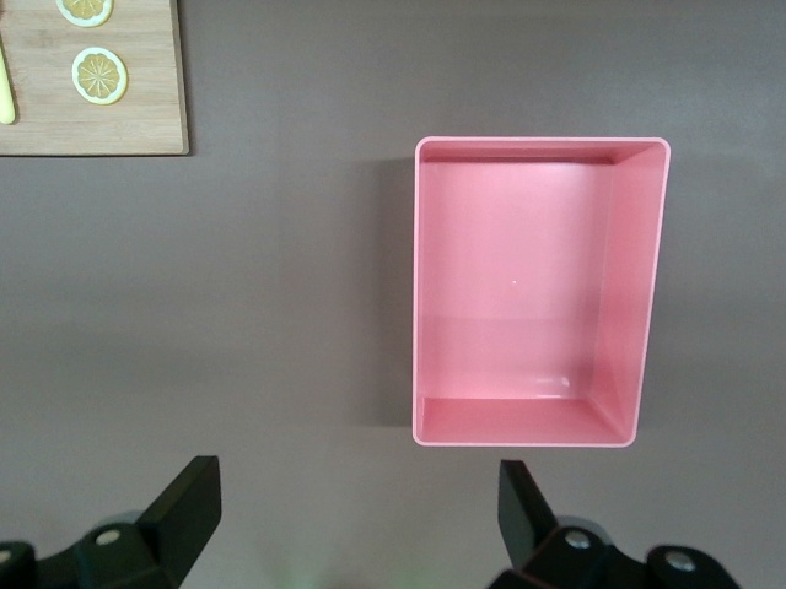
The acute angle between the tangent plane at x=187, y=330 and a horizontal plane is 0 deg.
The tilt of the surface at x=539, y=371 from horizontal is 0 deg.
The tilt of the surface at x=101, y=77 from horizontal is 0 deg.
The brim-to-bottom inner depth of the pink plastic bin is 4 in.
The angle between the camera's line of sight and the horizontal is 78 deg.
